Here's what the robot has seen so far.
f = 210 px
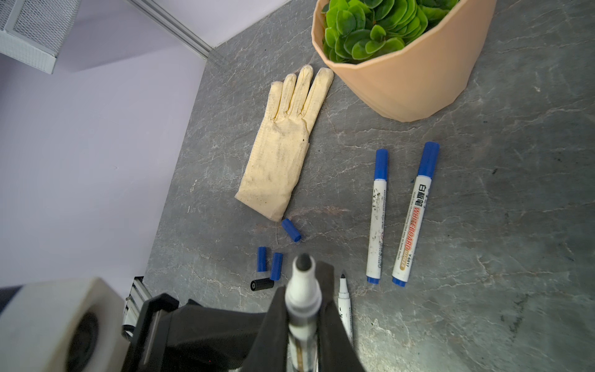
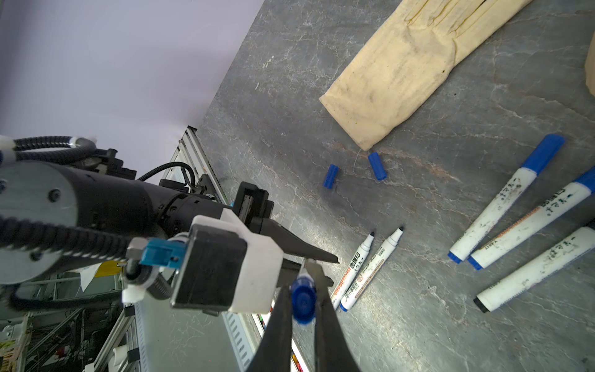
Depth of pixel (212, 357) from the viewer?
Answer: Depth: 40.3 centimeters.
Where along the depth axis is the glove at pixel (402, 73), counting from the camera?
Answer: Estimated at 27.8 centimeters.
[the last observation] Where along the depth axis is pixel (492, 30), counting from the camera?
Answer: Estimated at 22.8 centimeters.
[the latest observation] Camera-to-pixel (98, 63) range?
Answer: It's about 47.7 centimeters away.
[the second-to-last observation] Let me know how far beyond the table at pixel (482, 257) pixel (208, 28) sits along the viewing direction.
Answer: The gap is 46.4 centimeters.
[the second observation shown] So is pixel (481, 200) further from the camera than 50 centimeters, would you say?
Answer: no
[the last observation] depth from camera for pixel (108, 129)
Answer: I'd estimate 56.3 centimeters.
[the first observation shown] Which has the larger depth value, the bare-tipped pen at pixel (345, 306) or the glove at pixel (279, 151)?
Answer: The glove sits farther back.
